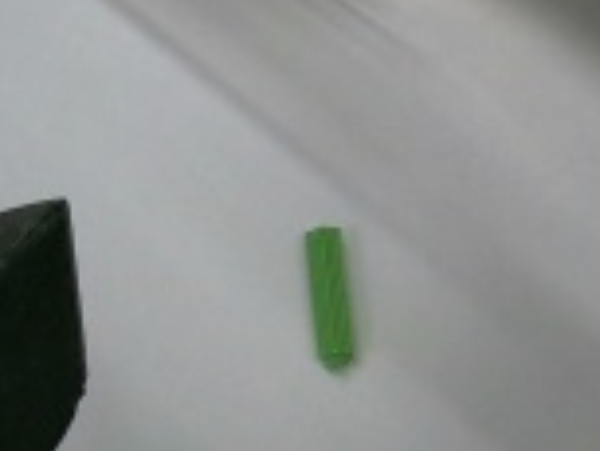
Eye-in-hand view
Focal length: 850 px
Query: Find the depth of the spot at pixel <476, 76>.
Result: About 17 cm
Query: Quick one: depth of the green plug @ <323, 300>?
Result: About 15 cm
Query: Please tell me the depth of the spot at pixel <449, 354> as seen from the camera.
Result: About 15 cm
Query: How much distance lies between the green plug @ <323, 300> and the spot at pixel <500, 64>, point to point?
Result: About 6 cm
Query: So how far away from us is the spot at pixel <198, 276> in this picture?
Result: About 16 cm
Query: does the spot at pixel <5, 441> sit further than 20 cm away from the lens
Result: Nope
